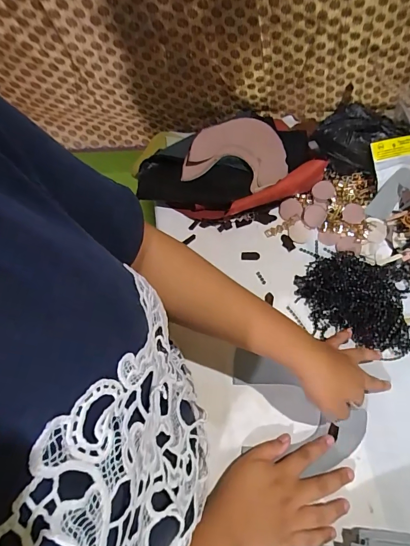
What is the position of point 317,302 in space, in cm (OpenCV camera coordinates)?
(15.8, 4.0, 49.3)

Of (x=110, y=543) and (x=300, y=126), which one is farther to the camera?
(x=300, y=126)

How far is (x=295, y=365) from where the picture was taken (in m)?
0.36

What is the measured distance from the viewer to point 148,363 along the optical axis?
22.3 cm

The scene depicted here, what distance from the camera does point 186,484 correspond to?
278 millimetres

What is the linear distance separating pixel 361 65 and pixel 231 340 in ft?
1.75

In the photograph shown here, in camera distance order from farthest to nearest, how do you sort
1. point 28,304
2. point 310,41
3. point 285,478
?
point 310,41
point 285,478
point 28,304

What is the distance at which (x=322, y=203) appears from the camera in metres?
0.55

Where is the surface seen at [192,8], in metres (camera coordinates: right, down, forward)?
(-0.018, -0.395, 0.493)

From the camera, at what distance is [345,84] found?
1.992ft

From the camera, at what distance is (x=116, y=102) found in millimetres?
645

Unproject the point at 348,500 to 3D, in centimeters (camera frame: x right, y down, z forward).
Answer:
(15.7, 24.4, 40.3)

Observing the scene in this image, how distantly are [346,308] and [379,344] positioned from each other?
61 millimetres

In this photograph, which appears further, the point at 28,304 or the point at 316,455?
the point at 316,455

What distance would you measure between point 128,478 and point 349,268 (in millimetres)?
405

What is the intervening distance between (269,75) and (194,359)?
0.49 meters

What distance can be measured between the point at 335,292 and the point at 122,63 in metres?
0.50

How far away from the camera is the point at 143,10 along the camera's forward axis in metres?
0.49

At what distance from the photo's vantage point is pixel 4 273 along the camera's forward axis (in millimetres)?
165

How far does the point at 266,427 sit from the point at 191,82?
1.808 feet

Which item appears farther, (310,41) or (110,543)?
(310,41)

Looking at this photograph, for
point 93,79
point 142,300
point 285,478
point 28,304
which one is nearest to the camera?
point 28,304

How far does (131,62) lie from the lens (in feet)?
1.86
